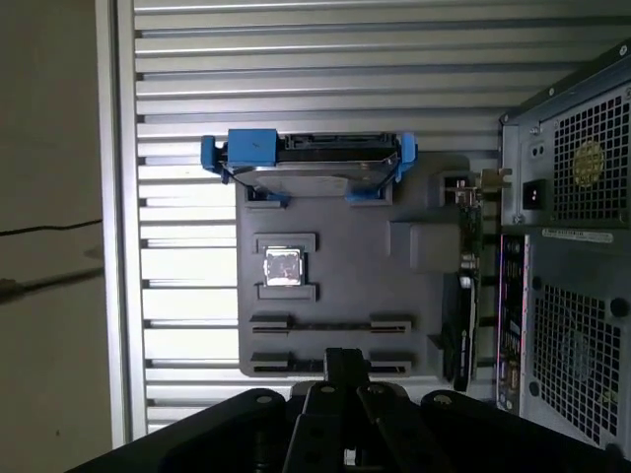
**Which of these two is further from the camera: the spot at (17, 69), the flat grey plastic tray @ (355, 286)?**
The spot at (17, 69)

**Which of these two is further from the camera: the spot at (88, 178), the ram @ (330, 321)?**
The spot at (88, 178)

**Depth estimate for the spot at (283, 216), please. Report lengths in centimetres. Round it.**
36 cm

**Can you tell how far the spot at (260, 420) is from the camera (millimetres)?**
103 mm

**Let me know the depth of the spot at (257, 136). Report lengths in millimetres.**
209 mm

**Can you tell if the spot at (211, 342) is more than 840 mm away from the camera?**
No

